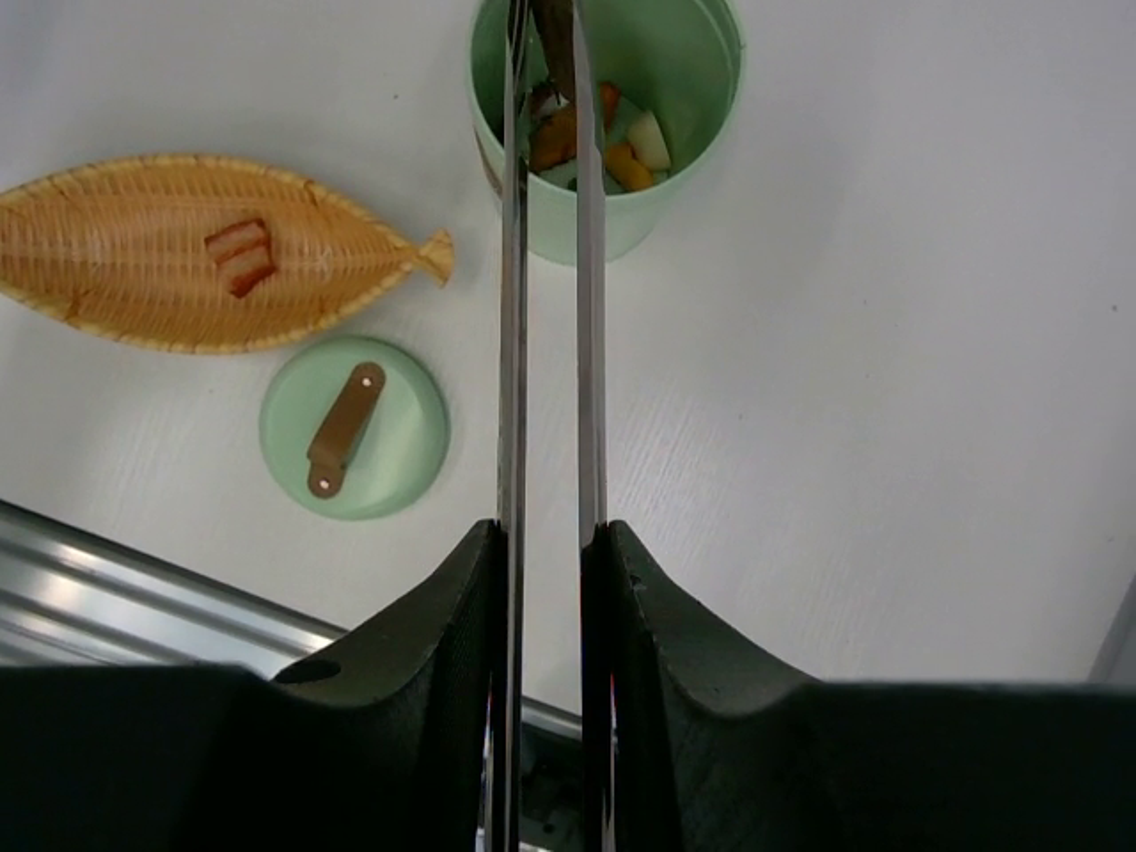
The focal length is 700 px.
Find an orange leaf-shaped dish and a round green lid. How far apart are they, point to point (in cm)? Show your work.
Orange leaf-shaped dish: pixel (103, 252), depth ≈ 39.5 cm
Round green lid: pixel (396, 453), depth ≈ 39.9 cm
Offset in the image plane ≈ 20.4 cm
Depth offset = 39.9 - 39.5 = 0.4 cm
Straight-line distance = sqrt(offset in the image plane^2 + depth offset^2) = sqrt(20.4^2 + 0.4^2) = 20.4 cm
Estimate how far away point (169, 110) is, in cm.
39.7
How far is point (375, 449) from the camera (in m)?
0.397
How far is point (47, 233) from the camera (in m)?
0.379
